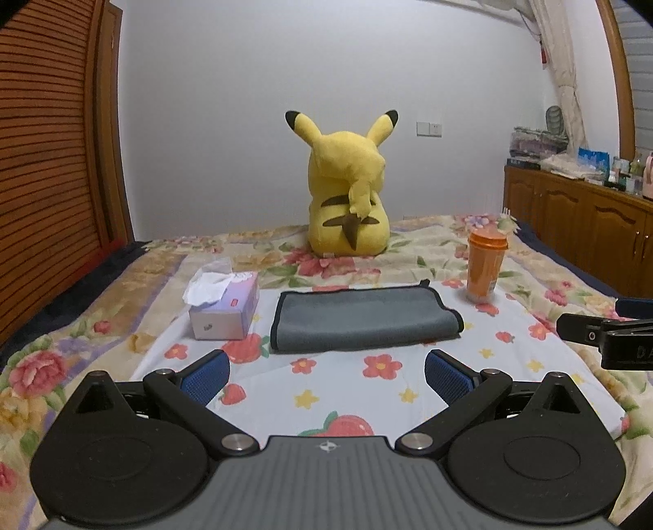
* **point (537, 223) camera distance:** 5 ft.
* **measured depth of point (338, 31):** 4 ft.
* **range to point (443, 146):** 6 ft.
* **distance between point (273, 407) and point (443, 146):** 6 ft.
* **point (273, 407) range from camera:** 1 ft.
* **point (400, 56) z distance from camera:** 5 ft.
